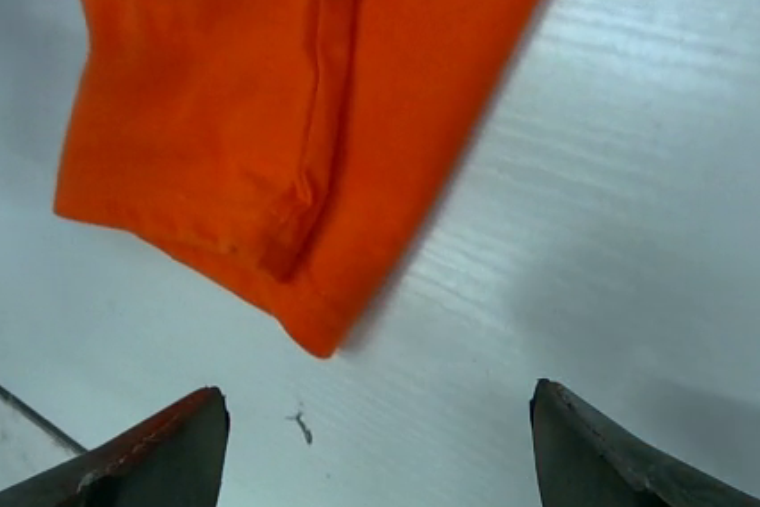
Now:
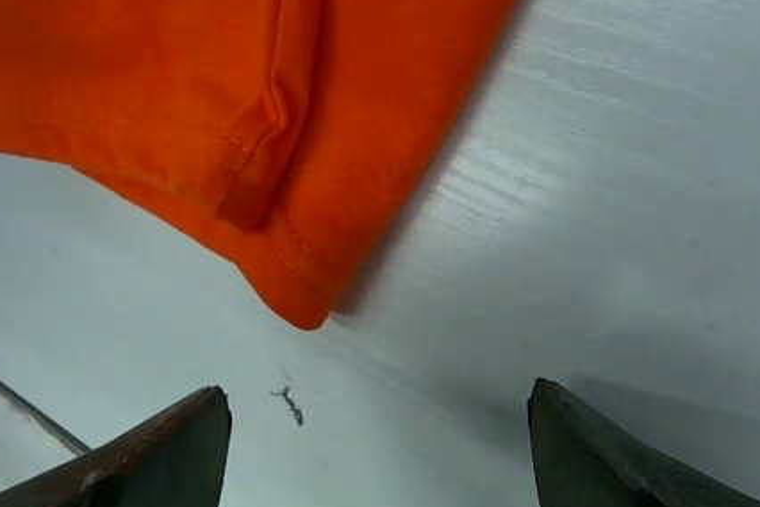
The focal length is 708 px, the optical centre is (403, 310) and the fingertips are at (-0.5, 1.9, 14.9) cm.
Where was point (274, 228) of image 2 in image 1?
[299, 279]
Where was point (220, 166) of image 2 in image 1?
[260, 232]
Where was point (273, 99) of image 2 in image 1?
[303, 185]
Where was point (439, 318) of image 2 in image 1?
[423, 353]
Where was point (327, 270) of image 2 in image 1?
[337, 312]
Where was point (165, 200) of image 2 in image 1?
[212, 260]
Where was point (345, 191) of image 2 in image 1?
[352, 252]
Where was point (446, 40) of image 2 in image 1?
[429, 146]
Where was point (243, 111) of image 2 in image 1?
[280, 194]
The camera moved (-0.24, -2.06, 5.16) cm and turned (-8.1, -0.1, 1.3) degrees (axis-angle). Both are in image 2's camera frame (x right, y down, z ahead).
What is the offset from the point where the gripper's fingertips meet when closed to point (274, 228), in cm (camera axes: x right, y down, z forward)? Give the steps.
In image 1: (299, 279)
Lens distortion: small
With the camera's turn undone = (299, 279) rotated by (8.1, 0.1, -1.3) degrees = (297, 180)
Parallax in y = 180 - 228 = -48 px
Pixels from centre = 180 - 310 = -130 px
Depth = (focal length · move down - pixels from centre · move ahead) / parallax = (708 · (-2.06) - (-130) · 5.16) / (-48) = (-1458.48 - (-670.8)) / (-48) = -787.68 / (-48) = 16.4 cm
Right of the camera = (x - centre x) · depth / focal length = (274 - 403) · 16.4 / 708 = -3.0 cm
Down from the camera = (y - centre y) · depth / focal length = (228 - 310) · 16.4 / 708 = -1.9 cm
Offset = (right, down, depth) - fingertips = (-3.0, -1.9, 16.4) - (-0.5, 1.9, 14.9) = (-2.5, -3.8, 1.5) cm
Is that point where the fingertips would close? no
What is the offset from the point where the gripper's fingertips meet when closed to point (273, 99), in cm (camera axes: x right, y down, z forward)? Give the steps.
In image 1: (303, 185)
Lens distortion: small
With the camera's turn undone = (303, 185) rotated by (8.1, 0.1, -1.3) degrees = (297, 81)
Parallax in x = 297 - 273 = 24 px
Pixels from centre = 297 - 403 = -106 px
Depth = (focal length · move right - pixels from centre · move ahead) / parallax = (708 · (-0.24) - (-106) · 5.16) / 24 = (-169.92 - (-546.96)) / 24 = 377.04 / 24 = 15.7 cm
Right of the camera = (x - centre x) · depth / focal length = (273 - 403) · 15.7 / 708 = -2.9 cm
Down from the camera = (y - centre y) · depth / focal length = (99 - 310) · 15.7 / 708 = -4.7 cm
Offset = (right, down, depth) - fingertips = (-2.9, -4.7, 15.7) - (-0.5, 1.9, 14.9) = (-2.4, -6.6, 0.8) cm
Is that point where the fingertips would close? no
